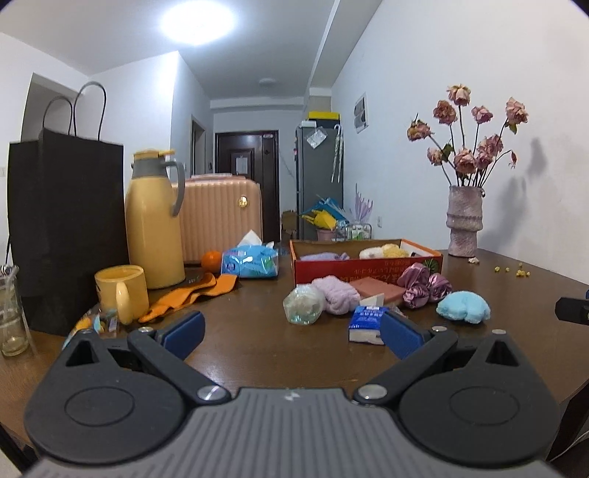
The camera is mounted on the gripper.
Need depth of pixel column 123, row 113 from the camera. 2.46 meters
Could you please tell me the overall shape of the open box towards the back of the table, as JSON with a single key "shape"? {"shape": "rectangular"}
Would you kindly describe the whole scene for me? A brown table in a white-walled room holds a mix of items, including a paper bag with handles, a jug, a mug, a vase of dried-looking pink flowers and several crumpled bundles. An open box with things inside sits towards the back, and a dark door is visible beyond. The dark fingers of a gripper reach in from the bottom of the view.
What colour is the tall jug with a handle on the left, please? Pale yellow
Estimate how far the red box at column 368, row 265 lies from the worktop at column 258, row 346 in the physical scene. 0.28 meters
